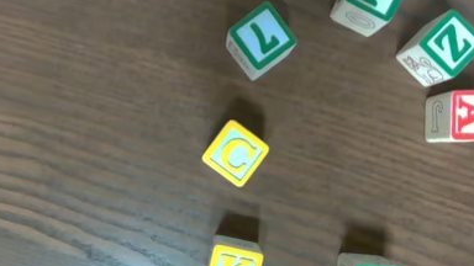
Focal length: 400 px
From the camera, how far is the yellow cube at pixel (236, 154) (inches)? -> Depth: 9.3 inches.
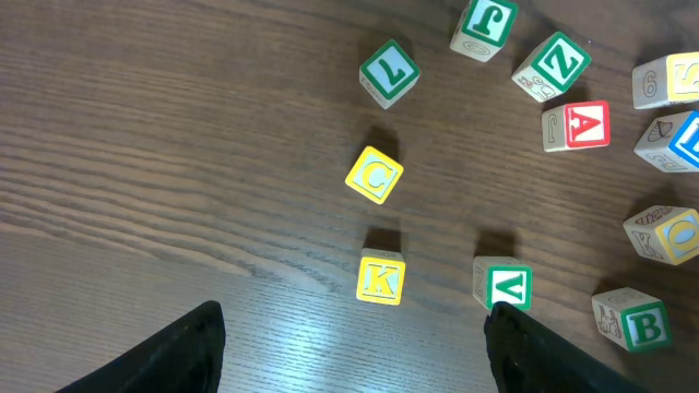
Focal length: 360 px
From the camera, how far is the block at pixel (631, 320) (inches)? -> Depth: 9.3 inches.
